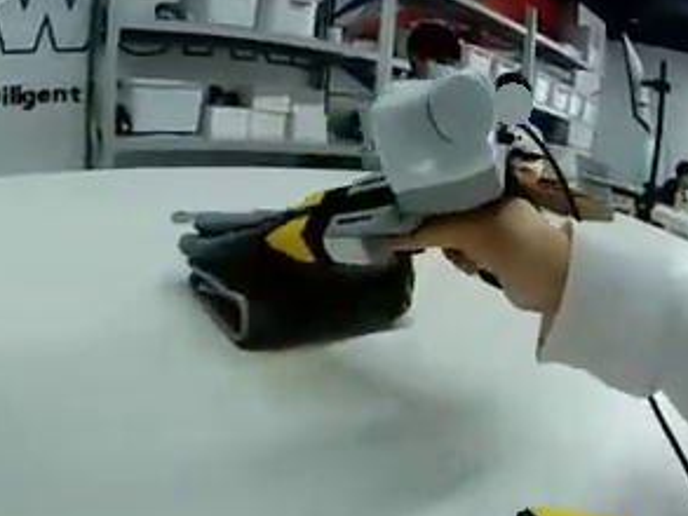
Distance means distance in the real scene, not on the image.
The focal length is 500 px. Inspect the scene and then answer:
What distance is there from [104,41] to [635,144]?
5.663 meters

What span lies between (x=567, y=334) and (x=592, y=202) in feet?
4.495

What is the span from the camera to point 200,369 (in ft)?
1.091

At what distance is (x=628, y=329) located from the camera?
25.0 centimetres

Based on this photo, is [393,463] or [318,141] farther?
[318,141]

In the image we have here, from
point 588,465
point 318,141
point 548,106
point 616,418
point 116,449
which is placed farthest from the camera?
point 548,106

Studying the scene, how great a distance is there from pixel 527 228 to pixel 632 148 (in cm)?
615.7

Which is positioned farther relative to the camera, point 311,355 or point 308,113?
point 308,113

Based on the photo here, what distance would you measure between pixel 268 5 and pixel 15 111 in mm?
1405

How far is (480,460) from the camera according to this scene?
0.287 meters

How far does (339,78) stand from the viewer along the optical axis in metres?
3.224

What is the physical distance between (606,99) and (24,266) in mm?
5986

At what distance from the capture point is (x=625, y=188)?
6.965 ft

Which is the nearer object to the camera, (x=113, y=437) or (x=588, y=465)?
(x=113, y=437)

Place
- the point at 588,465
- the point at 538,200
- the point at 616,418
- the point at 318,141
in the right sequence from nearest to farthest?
1. the point at 588,465
2. the point at 616,418
3. the point at 538,200
4. the point at 318,141

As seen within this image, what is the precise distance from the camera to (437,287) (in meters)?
0.581

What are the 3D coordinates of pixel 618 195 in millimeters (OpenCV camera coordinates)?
(1358, -318, 2150)

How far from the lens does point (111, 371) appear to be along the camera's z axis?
0.305 meters

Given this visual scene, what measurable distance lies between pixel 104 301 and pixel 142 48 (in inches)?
98.28

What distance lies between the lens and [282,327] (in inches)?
15.09

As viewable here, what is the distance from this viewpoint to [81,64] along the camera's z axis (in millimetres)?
2236

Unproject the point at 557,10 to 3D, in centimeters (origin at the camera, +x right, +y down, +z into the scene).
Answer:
(245.5, -263.6, 456.4)

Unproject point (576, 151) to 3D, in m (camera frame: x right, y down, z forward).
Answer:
(2.419, -1.093, 4.621)
